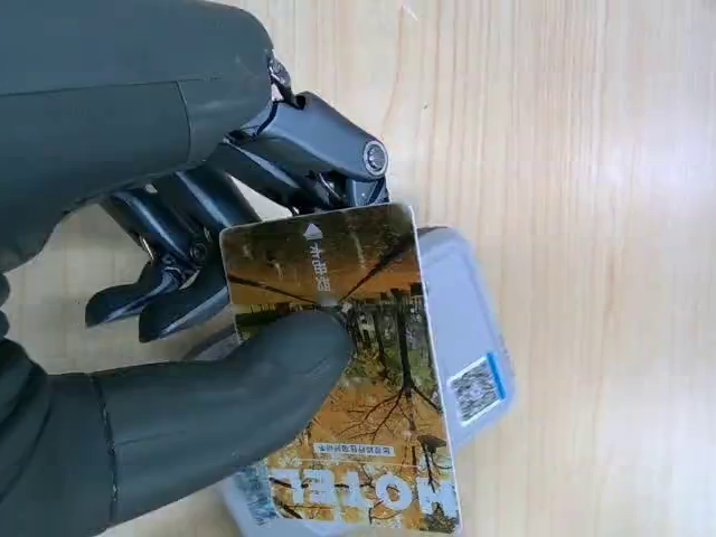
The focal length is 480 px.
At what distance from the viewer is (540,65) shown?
24.0 centimetres

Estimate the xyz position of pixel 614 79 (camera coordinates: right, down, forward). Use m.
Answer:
(0.142, -0.105, 0.267)

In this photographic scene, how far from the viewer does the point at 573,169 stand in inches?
9.96

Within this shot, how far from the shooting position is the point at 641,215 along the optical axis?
0.28m

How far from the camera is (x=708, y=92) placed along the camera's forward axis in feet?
1.02

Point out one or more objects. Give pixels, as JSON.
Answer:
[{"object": "hotel card", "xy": [358, 370]}]

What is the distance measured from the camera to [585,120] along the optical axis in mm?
257

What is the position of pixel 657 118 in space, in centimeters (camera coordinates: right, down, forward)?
(17.8, -9.0, 28.8)

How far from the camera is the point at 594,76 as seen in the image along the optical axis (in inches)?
10.21

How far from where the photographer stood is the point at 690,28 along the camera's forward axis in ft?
0.98

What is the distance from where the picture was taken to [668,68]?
29.1 centimetres
